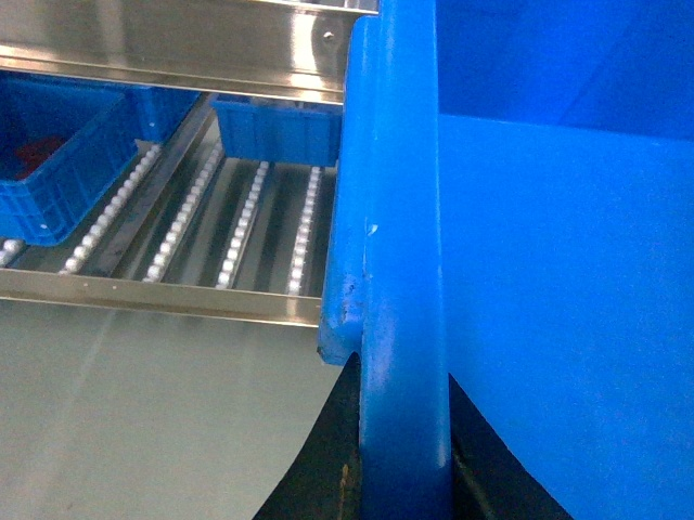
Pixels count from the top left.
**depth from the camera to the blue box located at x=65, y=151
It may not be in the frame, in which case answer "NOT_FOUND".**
89.5 centimeters.

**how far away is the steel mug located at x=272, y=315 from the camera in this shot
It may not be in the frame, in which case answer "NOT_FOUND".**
NOT_FOUND

